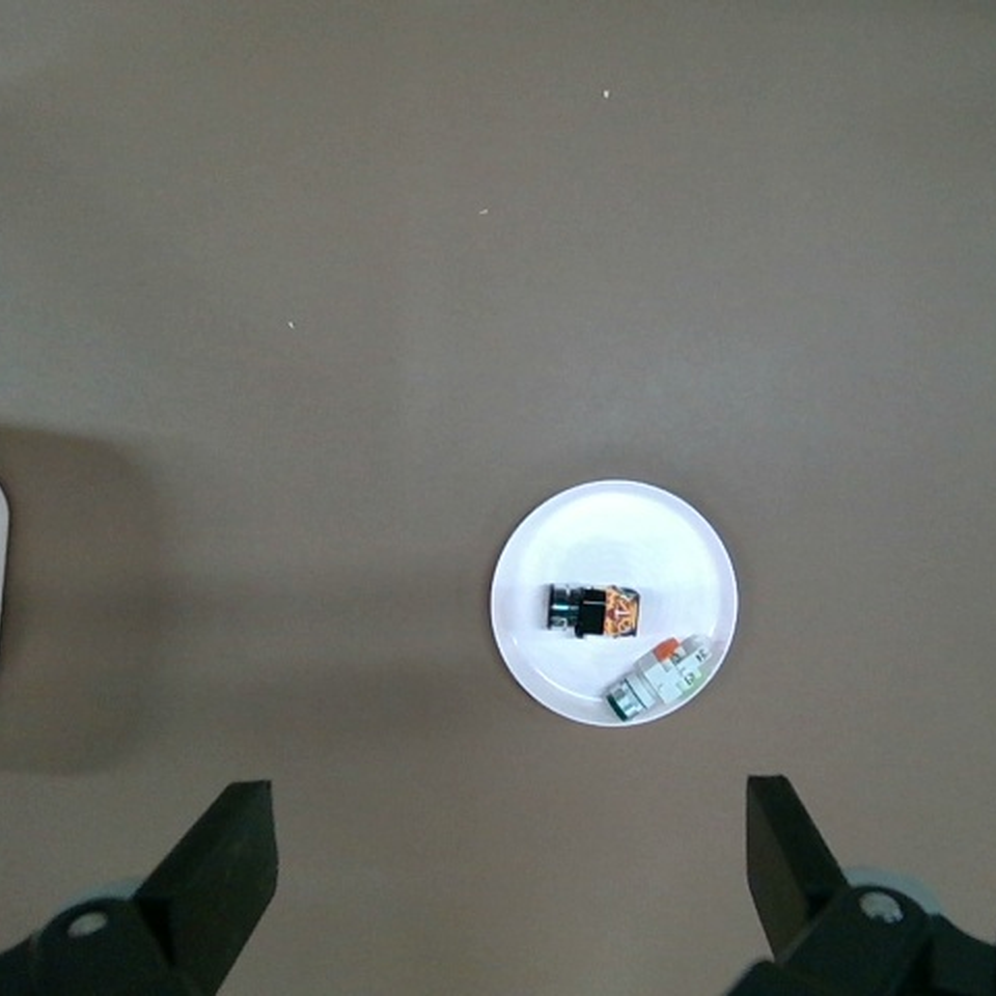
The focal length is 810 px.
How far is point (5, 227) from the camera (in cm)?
59.2
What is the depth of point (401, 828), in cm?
61.3
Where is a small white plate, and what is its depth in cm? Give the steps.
Location: (625, 534)
Opposite edges: (492, 603), (735, 603)
Span in the image = 735 - 492 = 243 px
Real span ≈ 18.3 cm
Distance = focal length * real span / span in the image = 810 * 18.3 / 243 = 61.0 cm
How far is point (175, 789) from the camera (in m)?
0.606
